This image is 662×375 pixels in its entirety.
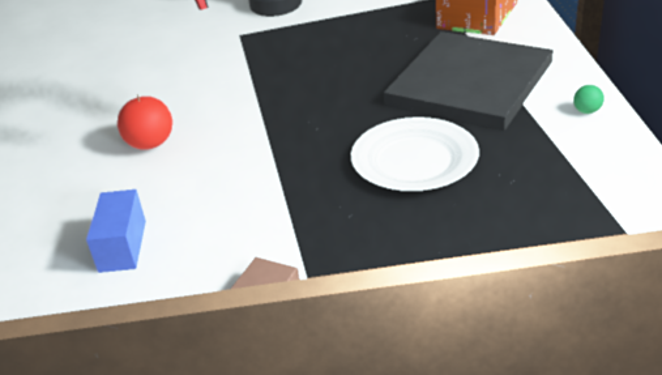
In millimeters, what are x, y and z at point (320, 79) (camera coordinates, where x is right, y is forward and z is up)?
(-16, 1252, 168)

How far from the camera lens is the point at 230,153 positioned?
111.2cm

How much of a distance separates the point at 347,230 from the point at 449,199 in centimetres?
13.3

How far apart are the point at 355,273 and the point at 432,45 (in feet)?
2.36

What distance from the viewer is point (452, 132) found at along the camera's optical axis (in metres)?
1.08

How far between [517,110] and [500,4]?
0.838 feet

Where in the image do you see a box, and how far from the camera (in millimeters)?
[470, 80], 1162 millimeters

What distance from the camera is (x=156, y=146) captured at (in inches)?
44.34

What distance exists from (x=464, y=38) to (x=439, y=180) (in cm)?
35.4

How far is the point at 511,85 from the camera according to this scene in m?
1.14

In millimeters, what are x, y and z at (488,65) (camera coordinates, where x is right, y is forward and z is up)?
(230, 1189, 177)

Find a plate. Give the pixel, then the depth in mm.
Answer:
(414, 153), 1064 mm

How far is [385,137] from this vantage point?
1.09 metres

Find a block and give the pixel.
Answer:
[116,230]

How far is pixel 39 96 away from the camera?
1.30 m

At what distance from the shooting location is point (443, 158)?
1.05 metres

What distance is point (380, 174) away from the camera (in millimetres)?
1024
